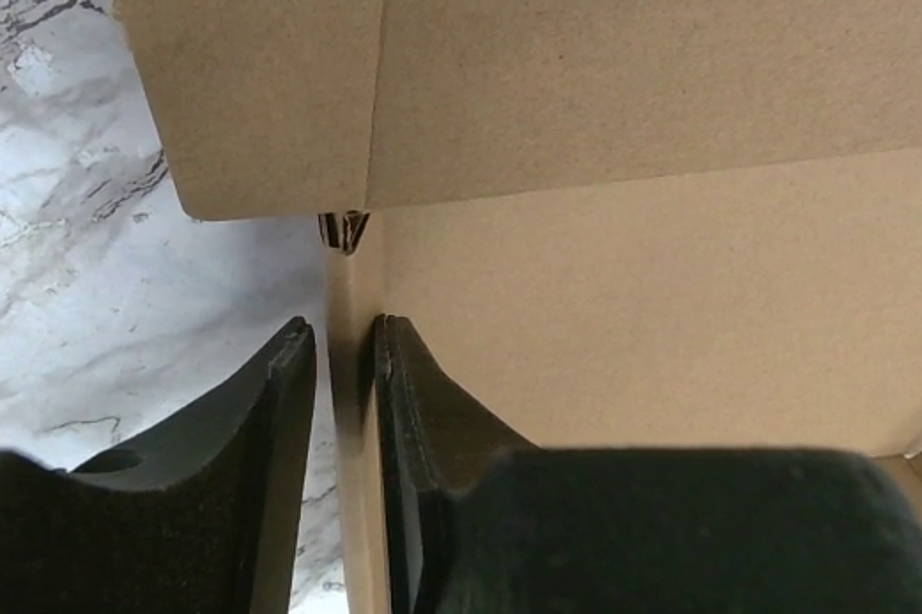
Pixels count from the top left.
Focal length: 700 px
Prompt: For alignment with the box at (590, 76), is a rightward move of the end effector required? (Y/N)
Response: Y

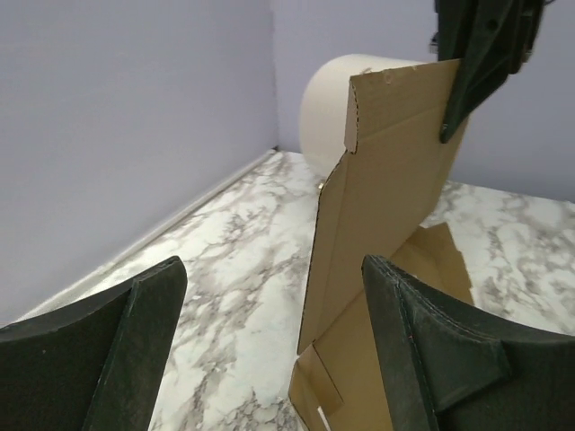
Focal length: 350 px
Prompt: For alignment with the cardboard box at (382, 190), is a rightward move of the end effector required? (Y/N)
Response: Y

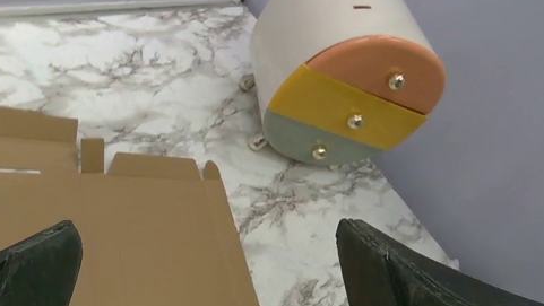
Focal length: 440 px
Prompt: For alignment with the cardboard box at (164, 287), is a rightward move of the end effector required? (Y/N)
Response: N

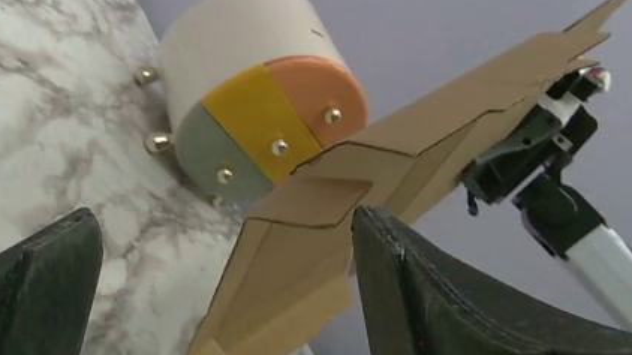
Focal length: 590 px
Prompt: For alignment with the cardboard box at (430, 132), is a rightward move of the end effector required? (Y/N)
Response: Y

